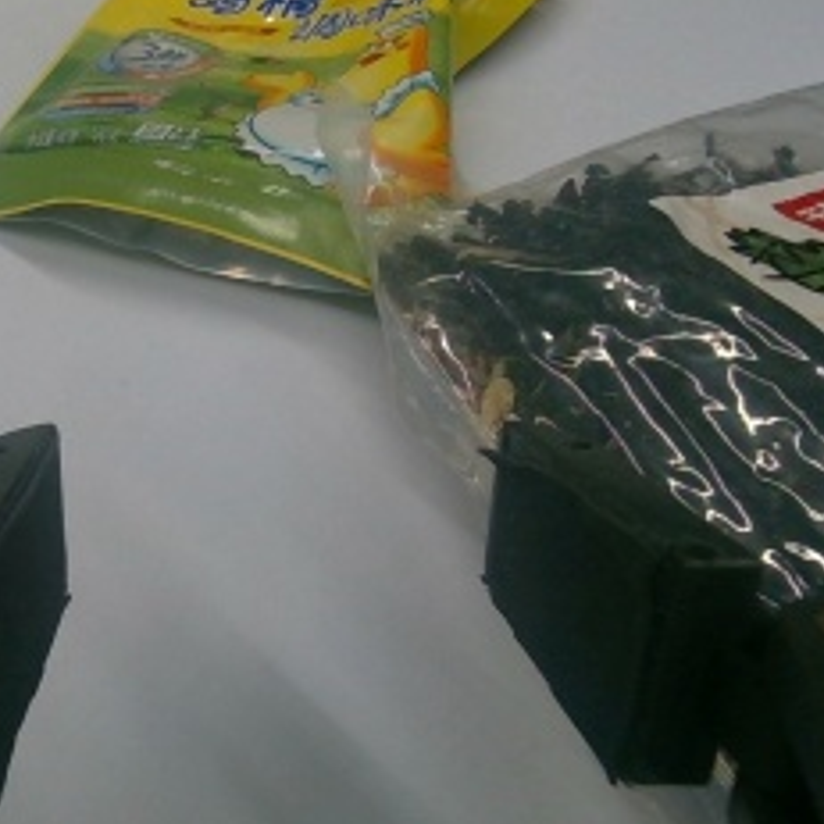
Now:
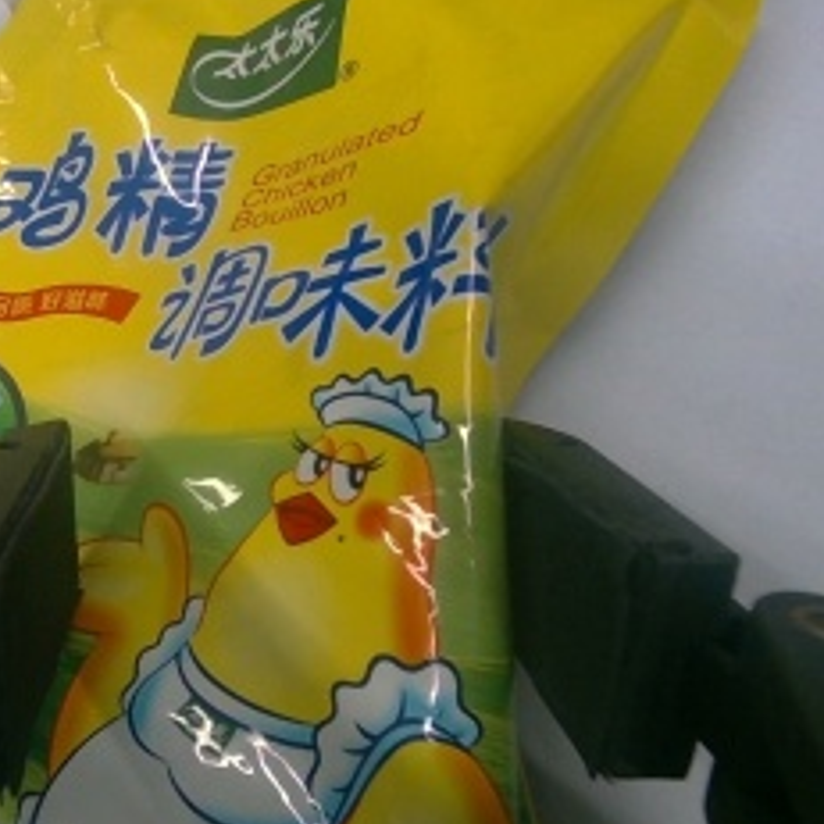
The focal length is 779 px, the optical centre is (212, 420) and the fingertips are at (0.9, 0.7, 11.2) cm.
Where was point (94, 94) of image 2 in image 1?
out of view
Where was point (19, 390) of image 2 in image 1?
[219, 47]
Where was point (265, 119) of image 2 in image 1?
out of view
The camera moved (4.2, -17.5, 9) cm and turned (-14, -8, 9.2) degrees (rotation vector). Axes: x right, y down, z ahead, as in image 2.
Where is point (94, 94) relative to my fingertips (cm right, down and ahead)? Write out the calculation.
Match in image 1: out of view, so can't triangulate
Estimated depth ≈ 14.2 cm
Right of the camera = (x − centre x) × depth / focal length = (94 − 212) × 14.2 / 779 = -2.2 cm
Down from the camera = (y − centre y) × depth / focal length = (94 − 420) × 14.2 / 779 = -5.9 cm
Offset = (right, down, depth) − fingertips = (-2.2, -5.9, 14.2) − (0.9, 0.7, 11.2) = (-3.1, -6.6, 3.0) cm
Is that point where the fingertips would close? no
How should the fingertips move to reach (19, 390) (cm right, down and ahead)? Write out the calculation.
Match in image 1: (219, 47)
Lens distortion: small
Corrected for the turn = (219, 47) rotated by (14, 8, -9.2) degrees = (251, -232)
Disparity in y = -232 − 390 = -622 px
Pixels from centre = -232 − 420 = -652 px
Depth = (focal length × move down − pixels from centre × move ahead) / disparity = (779 × (-17.5) − (-652) × 9) / (-622) = (-13632.5 − (-5868)) / (-622) = -7764.5 / (-622) = 12.5 cm
Right of the camera = (x − centre x) × depth / focal length = (19 − 212) × 12.5 / 779 = -3.1 cm
Down from the camera = (y − centre y) × depth / focal length = (390 − 420) × 12.5 / 779 = -0.5 cm
Offset = (right, down, depth) − fingertips = (-3.1, -0.5, 12.5) − (0.9, 0.7, 11.2) = (-4.0, -1.2, 1.3) cm
Is that point where the fingertips would close? maybe
